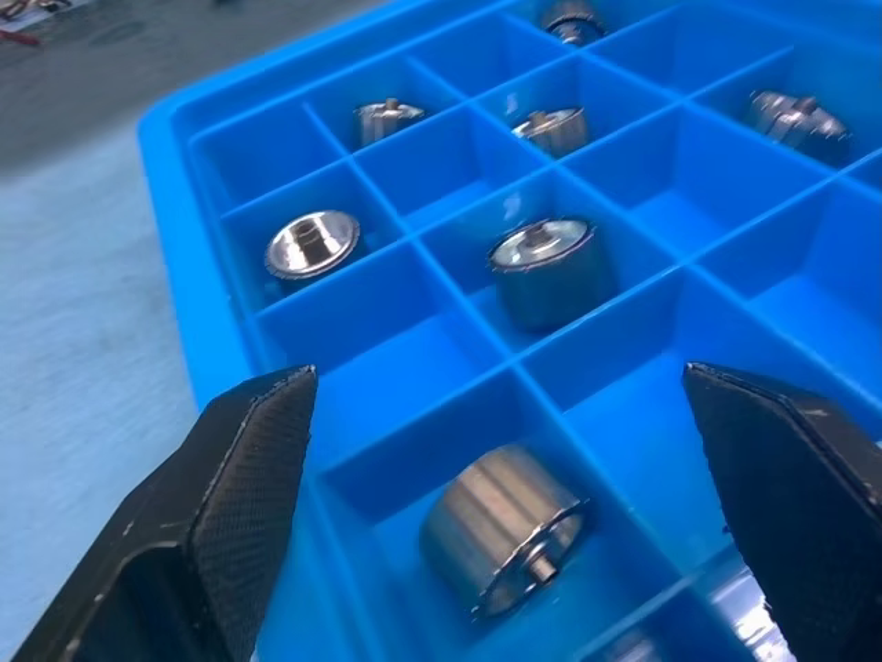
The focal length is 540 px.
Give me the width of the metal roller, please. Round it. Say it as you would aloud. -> three centimetres
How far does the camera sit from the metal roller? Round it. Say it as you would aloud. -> eleven centimetres
